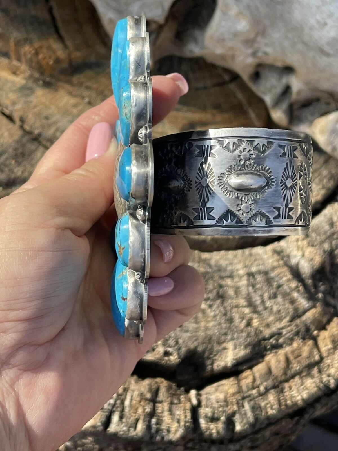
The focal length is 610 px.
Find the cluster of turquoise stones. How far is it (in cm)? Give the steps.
Position in the image: (121, 169)
Opposite edges: (121, 20), (121, 334)
Size in the image = 334 - 20 = 314 px
Physical size ≈ 10.0 cm
Depth = focal length · physical size / size in the image = 610 · 10.0 / 314 = 19.4 cm
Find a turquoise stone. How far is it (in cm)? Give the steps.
Position in the image: (117, 55)
Opposite edges: (117, 106), (122, 19)
Size in the image = √((122 - 117)² + (106 - 19)²) = 87 px
Physical size ≈ 3.0 cm
Depth = focal length · physical size / size in the image = 610 · 3.0 / 87 = 21.0 cm
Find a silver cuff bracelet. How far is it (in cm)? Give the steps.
Position in the image: (192, 180)
Opposite edges: (115, 29), (221, 234)
Size in the image = √((221 - 115)² + (234 - 29)²) = 231 px
Physical size ≈ 7.8 cm
Depth = focal length · physical size / size in the image = 610 · 7.8 / 231 = 20.6 cm
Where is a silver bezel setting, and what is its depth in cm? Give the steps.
Position in the image: (139, 178)
Opposite edges: (136, 338), (143, 14)
Size in the image = √((143 - 136)² + (338 - 14)²) = 324 px
Physical size ≈ 9.9 cm
Depth = focal length · physical size / size in the image = 610 · 9.9 / 324 = 18.6 cm
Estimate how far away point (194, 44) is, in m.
0.30
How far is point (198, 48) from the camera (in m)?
0.30
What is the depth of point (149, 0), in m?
0.28
